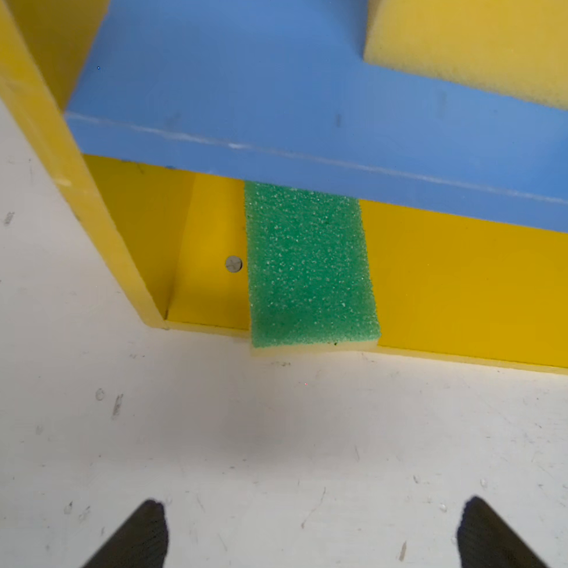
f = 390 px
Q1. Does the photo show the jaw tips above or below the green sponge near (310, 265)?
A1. The jaw tips appear below the green sponge near (310, 265) in the photo.

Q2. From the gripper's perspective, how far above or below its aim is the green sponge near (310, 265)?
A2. 0.4 cm up in the tool frame.

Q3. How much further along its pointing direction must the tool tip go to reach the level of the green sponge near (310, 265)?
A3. Around 13.4 cm forward.

